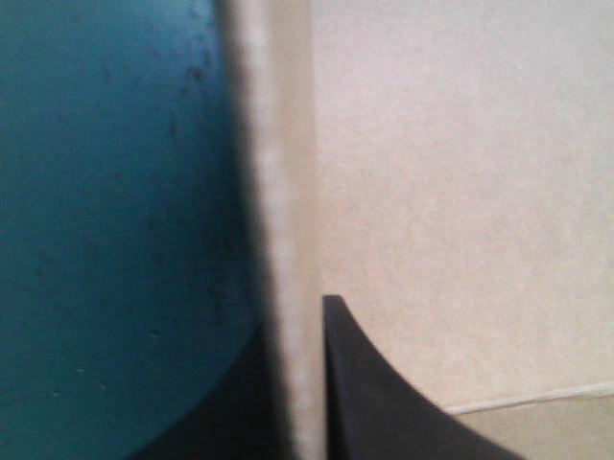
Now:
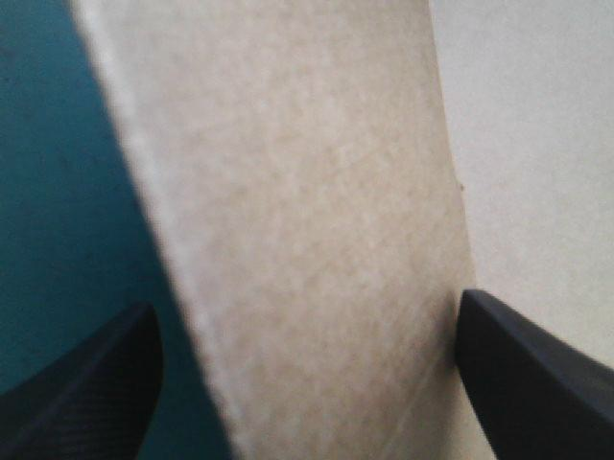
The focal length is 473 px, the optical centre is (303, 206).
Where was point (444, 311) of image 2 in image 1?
moved
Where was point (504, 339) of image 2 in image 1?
on the gripper
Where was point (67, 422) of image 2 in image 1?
on the gripper
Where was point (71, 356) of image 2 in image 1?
on the gripper
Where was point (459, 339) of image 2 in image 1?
on the gripper
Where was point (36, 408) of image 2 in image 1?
on the gripper
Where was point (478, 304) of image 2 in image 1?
on the gripper
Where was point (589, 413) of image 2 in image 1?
on the gripper
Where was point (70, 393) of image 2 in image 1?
on the gripper
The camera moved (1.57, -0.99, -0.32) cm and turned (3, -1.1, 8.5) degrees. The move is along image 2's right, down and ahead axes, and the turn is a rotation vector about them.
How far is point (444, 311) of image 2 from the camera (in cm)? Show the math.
In image 1: it moved, so can't triangulate
Depth ≈ 12.7 cm
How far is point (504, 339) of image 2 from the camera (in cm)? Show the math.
In image 1: it moves with the camera, so can't triangulate
Depth ≈ 9.5 cm
